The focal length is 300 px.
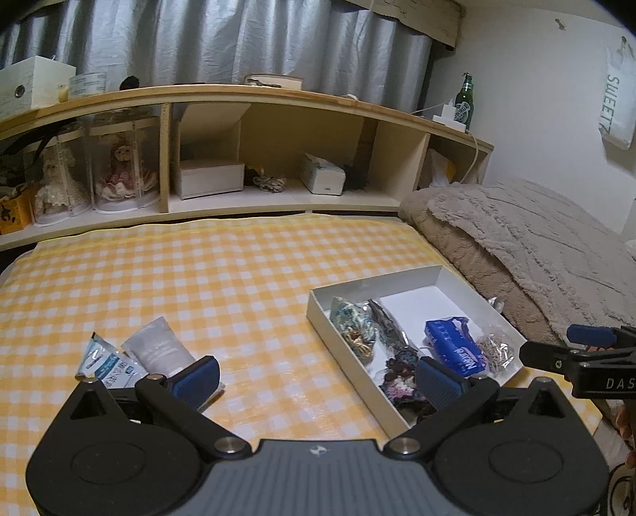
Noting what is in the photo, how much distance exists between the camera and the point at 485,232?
1.977 ft

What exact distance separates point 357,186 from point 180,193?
22.17 inches

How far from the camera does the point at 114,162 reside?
562 millimetres

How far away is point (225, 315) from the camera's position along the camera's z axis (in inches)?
17.08

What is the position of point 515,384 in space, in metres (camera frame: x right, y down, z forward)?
(0.337, 0.161, 0.406)

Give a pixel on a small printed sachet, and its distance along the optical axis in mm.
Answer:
[105, 362], 298 mm

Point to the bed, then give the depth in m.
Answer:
[198,270], 0.496 m

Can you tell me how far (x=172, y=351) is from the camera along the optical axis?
0.34 m

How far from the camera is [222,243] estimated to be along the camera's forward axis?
0.57 metres

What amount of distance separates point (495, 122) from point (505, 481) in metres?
1.19

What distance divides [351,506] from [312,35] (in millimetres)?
1083

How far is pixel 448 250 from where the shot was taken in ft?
2.30

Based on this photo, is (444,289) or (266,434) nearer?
(266,434)

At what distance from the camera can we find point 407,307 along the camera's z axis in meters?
0.53

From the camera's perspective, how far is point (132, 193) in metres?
0.57

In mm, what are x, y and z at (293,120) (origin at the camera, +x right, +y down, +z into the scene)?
(-74, -518, 805)

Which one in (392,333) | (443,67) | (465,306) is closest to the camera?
(392,333)

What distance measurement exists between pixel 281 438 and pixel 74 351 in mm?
306

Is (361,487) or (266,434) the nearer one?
(361,487)

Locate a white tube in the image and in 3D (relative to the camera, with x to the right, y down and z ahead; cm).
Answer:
(159, 350), at (-20.0, 7.7, 33.4)
